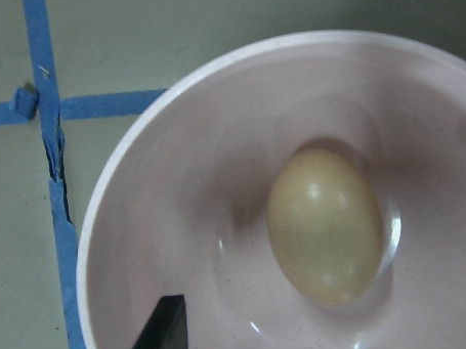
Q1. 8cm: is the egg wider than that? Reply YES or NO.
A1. NO

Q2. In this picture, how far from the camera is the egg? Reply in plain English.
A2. The depth of the egg is 16.8cm.

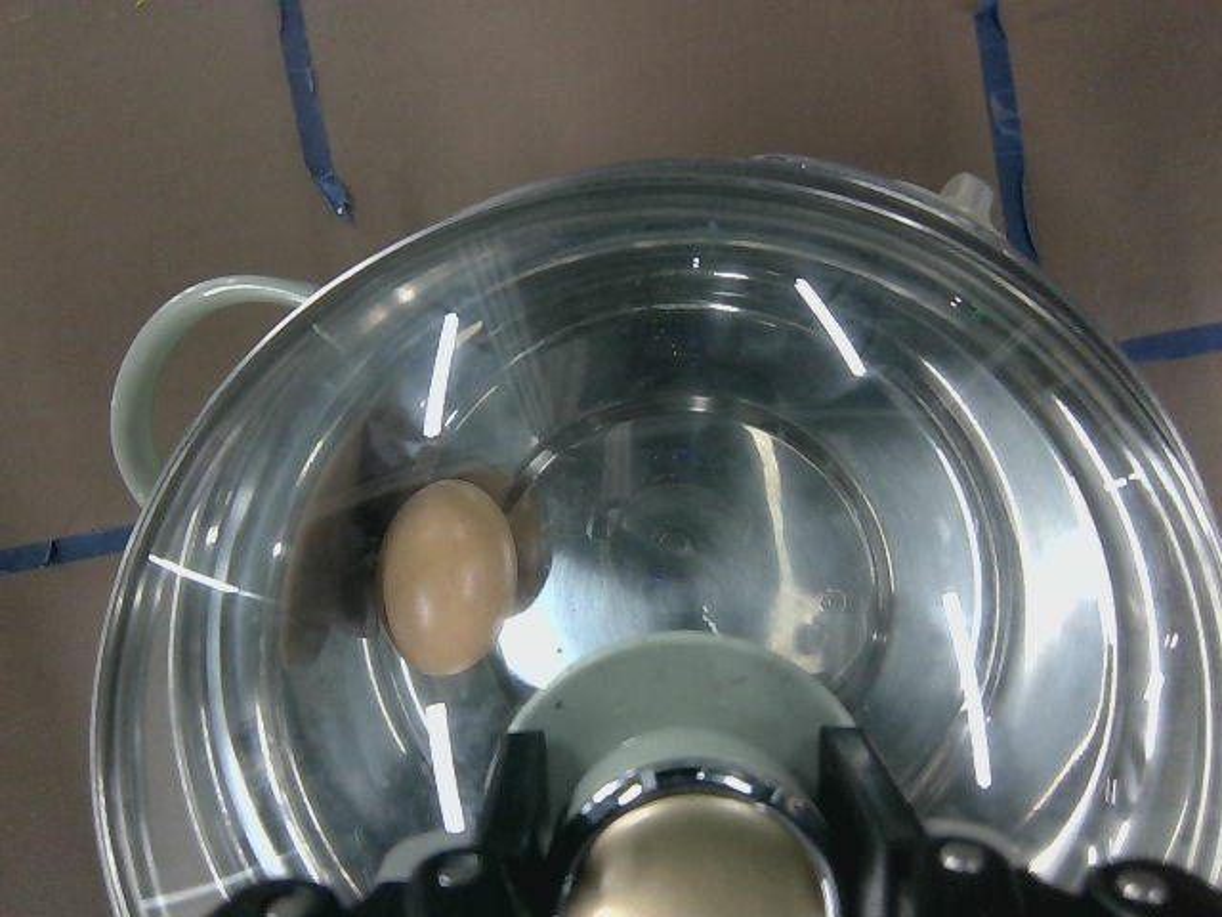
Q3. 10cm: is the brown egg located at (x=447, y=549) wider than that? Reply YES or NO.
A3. NO

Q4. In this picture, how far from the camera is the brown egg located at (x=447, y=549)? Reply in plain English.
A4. The depth of the brown egg located at (x=447, y=549) is 26.1cm.

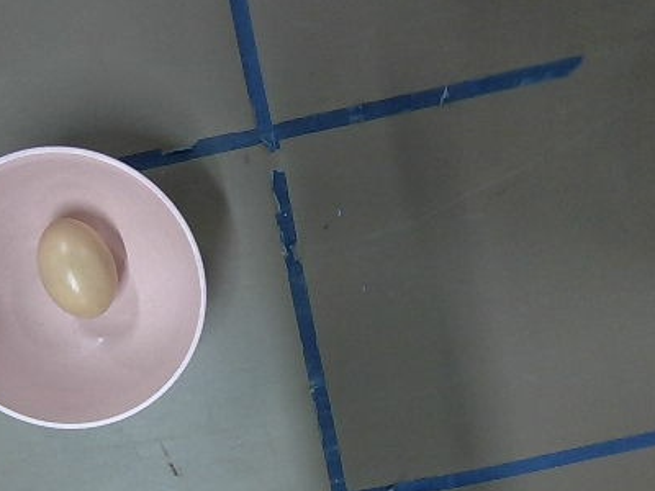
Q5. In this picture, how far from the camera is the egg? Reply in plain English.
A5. The depth of the egg is 42.4cm.

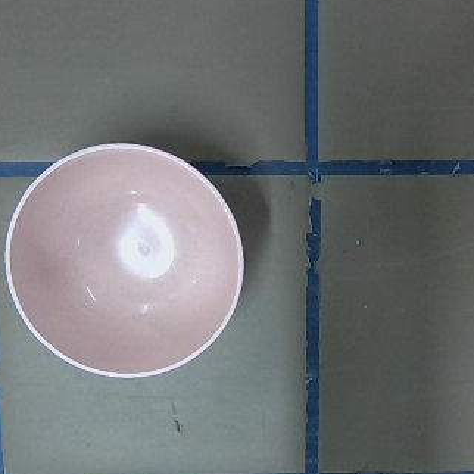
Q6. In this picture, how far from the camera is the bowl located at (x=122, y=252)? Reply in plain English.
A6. The depth of the bowl located at (x=122, y=252) is 49.1cm.

